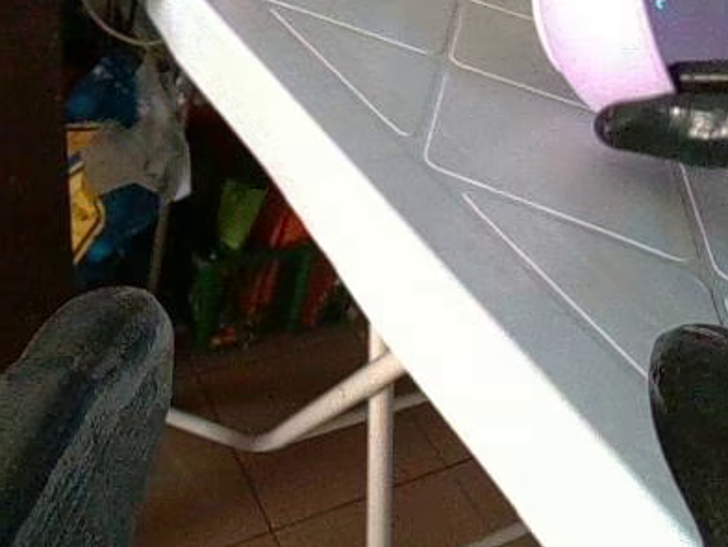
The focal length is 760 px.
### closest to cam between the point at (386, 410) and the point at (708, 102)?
the point at (708, 102)

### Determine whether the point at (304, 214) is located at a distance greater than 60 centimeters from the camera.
no

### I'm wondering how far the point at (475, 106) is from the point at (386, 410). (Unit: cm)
40.3 centimeters

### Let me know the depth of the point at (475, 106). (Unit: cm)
32.7 centimeters

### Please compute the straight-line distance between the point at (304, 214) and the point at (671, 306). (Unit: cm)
13.9 centimeters

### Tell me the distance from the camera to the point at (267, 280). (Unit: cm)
112.6 centimeters

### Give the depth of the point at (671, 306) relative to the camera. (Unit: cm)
23.7 centimeters

